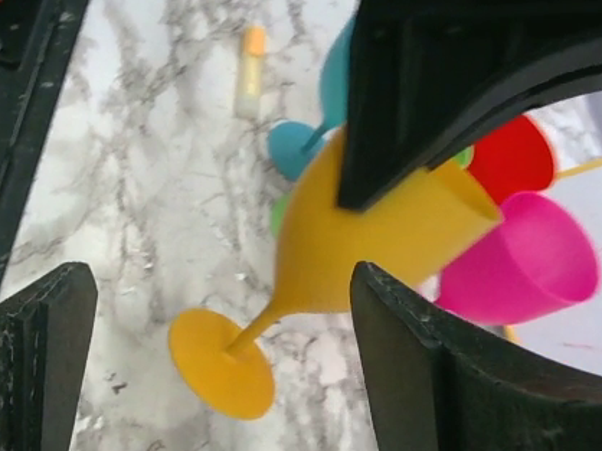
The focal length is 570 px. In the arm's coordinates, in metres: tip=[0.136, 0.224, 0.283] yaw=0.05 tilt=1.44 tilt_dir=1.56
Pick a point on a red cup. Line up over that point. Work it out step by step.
Red cup: pixel (514, 159)
Going straight down, the gripper lands at: (68, 439)
Offset right in the image ≈ 0.292 m
Offset up in the image ≈ 0.202 m
Image right, in the arm's axes = (cos(yaw), sin(yaw)) = (cos(0.05), sin(0.05)) = (0.999, 0.050)
Image up, in the arm's axes = (-sin(yaw), cos(yaw)) = (-0.050, 0.999)
Move = offset right × image right + offset up × image up = 0.292 × (0.999, 0.050) + 0.202 × (-0.050, 0.999) = (0.282, 0.216) m
Goal = tip + move = (0.136, 0.224) + (0.282, 0.216) = (0.418, 0.440) m
Length of the move = √(0.282² + 0.216²) = 0.355 m
Lined up before moving (within 0.02 m)? 0.355 ≥ 0.02, so no
